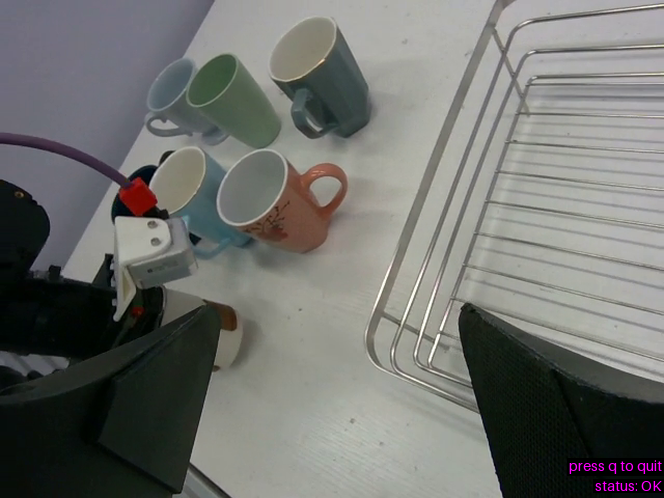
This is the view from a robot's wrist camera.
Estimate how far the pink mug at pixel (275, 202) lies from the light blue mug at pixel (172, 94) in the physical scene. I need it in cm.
32.7 centimetres

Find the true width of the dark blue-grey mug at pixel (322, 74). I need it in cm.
7.8 centimetres

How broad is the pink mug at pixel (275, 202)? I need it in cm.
7.4 centimetres

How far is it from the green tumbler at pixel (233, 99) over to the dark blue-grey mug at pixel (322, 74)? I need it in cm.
13.0 centimetres

